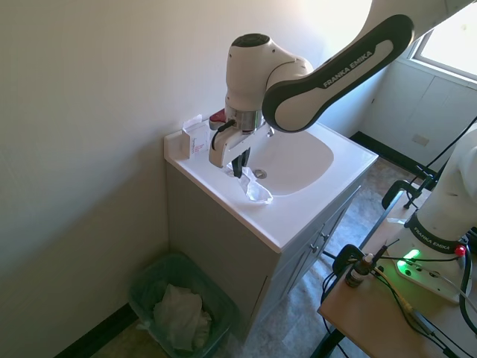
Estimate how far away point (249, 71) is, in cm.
54.9
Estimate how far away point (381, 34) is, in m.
0.434
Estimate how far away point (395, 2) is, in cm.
43.5
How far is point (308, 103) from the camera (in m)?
0.493
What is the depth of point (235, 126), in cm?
63.8
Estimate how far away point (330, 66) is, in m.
0.464
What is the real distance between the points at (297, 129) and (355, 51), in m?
0.151
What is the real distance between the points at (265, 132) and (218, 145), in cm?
17.5
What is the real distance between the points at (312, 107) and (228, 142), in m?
0.204
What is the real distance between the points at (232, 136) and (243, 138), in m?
0.052
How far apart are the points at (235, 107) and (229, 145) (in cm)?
8.6
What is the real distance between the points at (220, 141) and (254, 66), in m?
0.165
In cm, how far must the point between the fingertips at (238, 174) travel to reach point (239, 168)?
4.3
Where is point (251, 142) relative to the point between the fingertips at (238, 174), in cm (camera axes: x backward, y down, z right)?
7.4, -7.5, 3.1
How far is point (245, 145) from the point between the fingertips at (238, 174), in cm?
11.4
